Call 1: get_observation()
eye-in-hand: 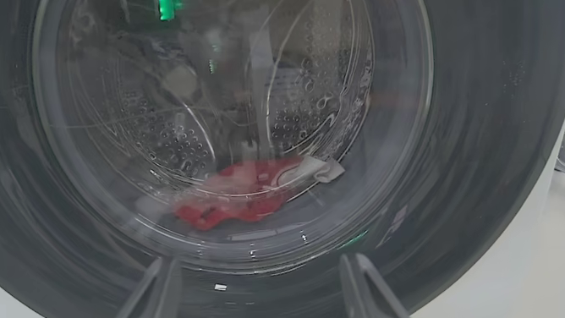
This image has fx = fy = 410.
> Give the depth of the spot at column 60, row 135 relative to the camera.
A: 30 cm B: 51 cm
A
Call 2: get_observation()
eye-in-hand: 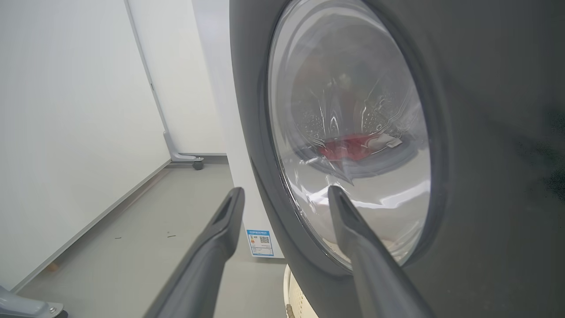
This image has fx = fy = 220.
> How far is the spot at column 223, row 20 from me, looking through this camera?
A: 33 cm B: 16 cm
A
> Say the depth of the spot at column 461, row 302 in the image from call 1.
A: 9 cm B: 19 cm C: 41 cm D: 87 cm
C
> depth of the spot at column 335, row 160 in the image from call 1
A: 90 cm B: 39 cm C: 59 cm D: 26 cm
B
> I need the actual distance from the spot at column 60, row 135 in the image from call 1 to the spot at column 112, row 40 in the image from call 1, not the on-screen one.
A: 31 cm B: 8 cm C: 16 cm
B
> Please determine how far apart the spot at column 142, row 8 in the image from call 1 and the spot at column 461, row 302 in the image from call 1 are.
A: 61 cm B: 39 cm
B
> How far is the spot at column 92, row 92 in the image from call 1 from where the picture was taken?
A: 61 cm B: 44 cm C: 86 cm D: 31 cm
D
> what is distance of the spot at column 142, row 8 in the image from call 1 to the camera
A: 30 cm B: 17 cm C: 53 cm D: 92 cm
A
